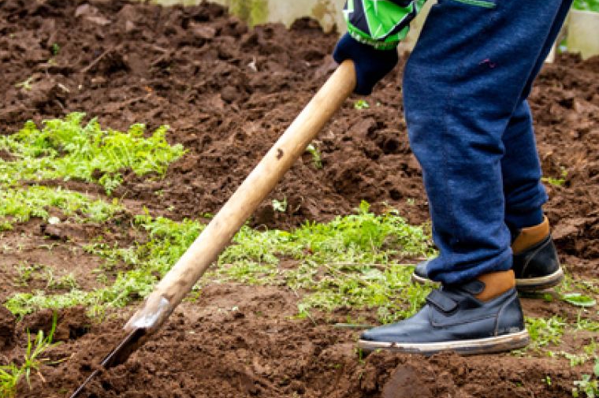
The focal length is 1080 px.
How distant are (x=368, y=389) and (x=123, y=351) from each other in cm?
71

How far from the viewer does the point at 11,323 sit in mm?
3337

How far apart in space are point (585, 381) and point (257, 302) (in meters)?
1.16

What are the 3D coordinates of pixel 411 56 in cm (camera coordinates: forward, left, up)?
(324, -33, 42)

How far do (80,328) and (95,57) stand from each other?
3.43 m

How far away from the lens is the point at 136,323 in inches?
114

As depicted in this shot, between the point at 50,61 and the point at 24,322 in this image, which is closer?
the point at 24,322

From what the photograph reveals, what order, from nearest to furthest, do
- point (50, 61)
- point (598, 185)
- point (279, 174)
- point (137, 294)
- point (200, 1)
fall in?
point (279, 174), point (137, 294), point (598, 185), point (50, 61), point (200, 1)

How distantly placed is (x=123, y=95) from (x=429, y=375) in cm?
341

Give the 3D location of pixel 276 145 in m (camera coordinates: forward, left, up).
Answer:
(3.03, 0.07, 0.15)

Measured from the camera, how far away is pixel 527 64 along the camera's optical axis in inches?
123

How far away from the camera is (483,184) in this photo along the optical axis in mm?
3202

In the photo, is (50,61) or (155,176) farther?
(50,61)

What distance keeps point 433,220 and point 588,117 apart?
8.53ft

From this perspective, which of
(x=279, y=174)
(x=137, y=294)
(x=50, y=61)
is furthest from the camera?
(x=50, y=61)

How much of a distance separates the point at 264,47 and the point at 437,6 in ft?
11.9

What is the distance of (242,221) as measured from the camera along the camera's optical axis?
301cm

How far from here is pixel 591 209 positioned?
4.49 meters

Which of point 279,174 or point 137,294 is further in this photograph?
point 137,294

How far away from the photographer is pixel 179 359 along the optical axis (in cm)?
322

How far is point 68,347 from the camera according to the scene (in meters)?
3.22

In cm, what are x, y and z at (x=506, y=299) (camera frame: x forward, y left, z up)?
(334, -64, -31)

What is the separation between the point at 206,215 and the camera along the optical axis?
453 cm
